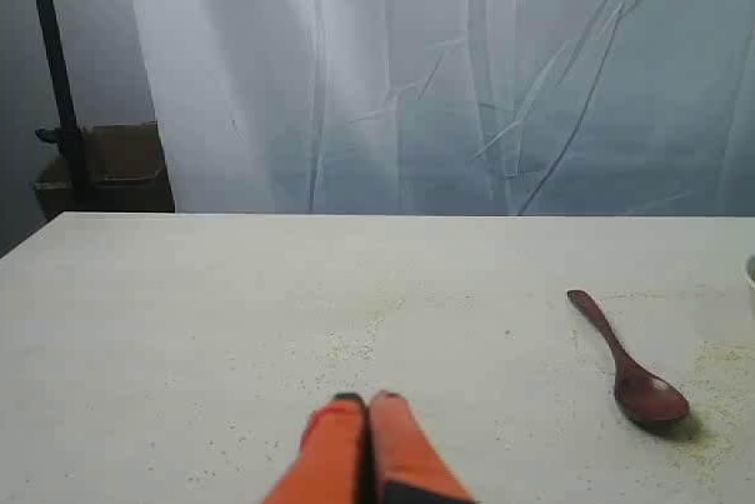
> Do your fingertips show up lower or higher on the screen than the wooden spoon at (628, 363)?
lower
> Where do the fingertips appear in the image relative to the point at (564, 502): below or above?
above
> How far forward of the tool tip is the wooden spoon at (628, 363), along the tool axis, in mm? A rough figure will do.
~284 mm
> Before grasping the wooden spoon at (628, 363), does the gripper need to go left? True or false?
false
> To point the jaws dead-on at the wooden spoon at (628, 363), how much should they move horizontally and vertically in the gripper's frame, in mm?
right: 184 mm, then down: 140 mm
